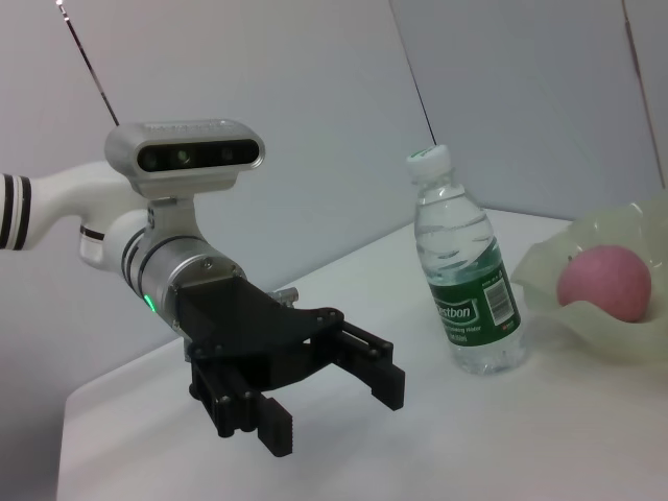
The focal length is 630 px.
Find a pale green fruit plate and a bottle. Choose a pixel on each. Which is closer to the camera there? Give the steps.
Pale green fruit plate: pixel (637, 227), depth: about 55.2 cm
Bottle: pixel (457, 247), depth: about 46.3 cm
Compare the depths: 46.3 < 55.2
Closer to the camera: bottle
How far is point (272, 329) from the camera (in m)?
0.335
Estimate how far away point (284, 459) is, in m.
0.494
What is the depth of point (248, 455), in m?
0.518
